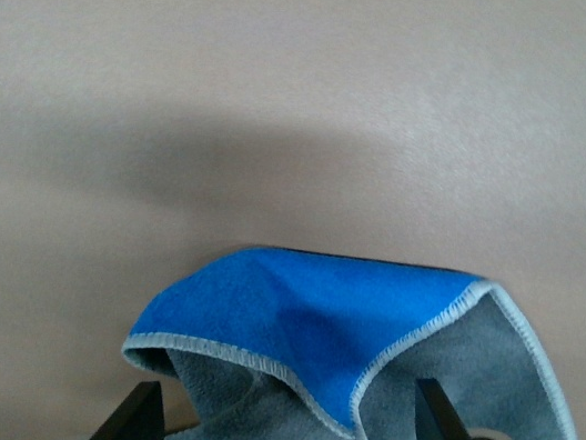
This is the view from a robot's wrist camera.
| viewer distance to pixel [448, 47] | 172 mm. |
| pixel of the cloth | [494, 371] |
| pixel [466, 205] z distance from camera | 182 mm. |
